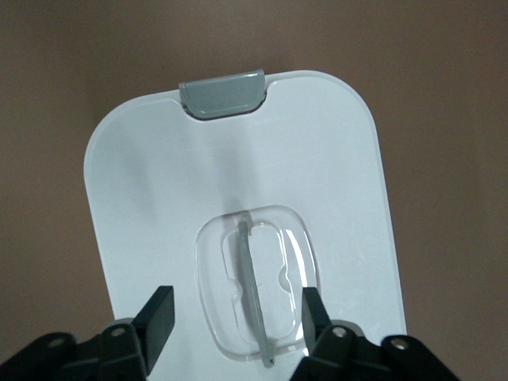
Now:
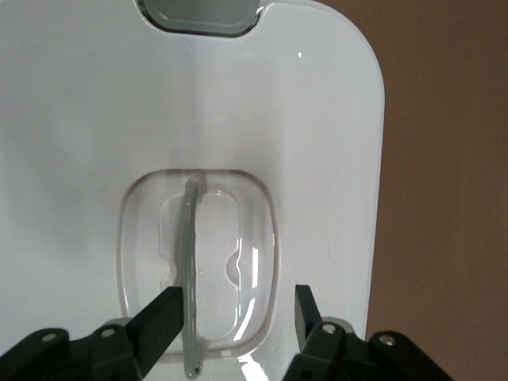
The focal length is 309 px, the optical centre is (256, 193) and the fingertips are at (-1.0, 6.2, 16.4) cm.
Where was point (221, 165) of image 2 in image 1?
[260, 204]
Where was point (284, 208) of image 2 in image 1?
[314, 226]
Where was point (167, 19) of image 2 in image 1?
[204, 112]
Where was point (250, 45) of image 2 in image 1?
[264, 114]
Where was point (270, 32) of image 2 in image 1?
[276, 102]
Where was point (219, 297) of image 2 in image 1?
[277, 304]
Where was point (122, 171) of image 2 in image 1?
[191, 222]
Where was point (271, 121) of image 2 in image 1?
[290, 164]
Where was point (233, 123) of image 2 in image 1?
[263, 172]
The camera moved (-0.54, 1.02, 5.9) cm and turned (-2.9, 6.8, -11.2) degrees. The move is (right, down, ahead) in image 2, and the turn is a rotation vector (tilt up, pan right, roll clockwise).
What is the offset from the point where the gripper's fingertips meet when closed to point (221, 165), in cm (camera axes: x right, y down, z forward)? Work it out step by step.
Match in image 1: (260, 204)
Lens distortion: small
Without the rotation = (260, 204) rotated by (2.9, -6.8, 11.2) degrees = (223, 185)
Disparity in y = 185 - 165 = 20 px
Pixels from centre = 185 - 193 = -8 px
Depth = (focal length * move down - pixels from centre * move ahead) / disparity = (309 * 1.02 - (-8) * 5.9) / 20 = (315.18 - (-47.2)) / 20 = 362.38 / 20 = 18.1 cm
Right of the camera = (x - centre x) * depth / focal length = (221 - 256) * 18.1 / 309 = -2.1 cm
Down from the camera = (y - centre y) * depth / focal length = (165 - 193) * 18.1 / 309 = -1.6 cm
From the fingertips = (right, down, depth) - fingertips = (-2.1, -1.6, 18.1) - (-1.0, 6.2, 16.4) = (-1.1, -7.8, 1.7) cm
Between the fingers? no
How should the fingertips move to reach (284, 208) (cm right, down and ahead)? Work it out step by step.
Match in image 1: (314, 226)
Lens distortion: small
Without the rotation = (314, 226) rotated by (2.9, -6.8, 11.2) degrees = (271, 217)
Disparity in x = 271 - 284 = -13 px
Pixels from centre = 271 - 256 = 15 px
Depth = (focal length * move right - pixels from centre * move ahead) / disparity = (309 * (-0.54) - 15 * 5.9) / (-13) = (-166.86 - 88.5) / (-13) = -255.36 / (-13) = 19.6 cm
Right of the camera = (x - centre x) * depth / focal length = (284 - 256) * 19.6 / 309 = 1.8 cm
Down from the camera = (y - centre y) * depth / focal length = (208 - 193) * 19.6 / 309 = 1.0 cm
From the fingertips = (right, down, depth) - fingertips = (1.8, 1.0, 19.6) - (-1.0, 6.2, 16.4) = (2.8, -5.2, 3.2) cm
Between the fingers? no
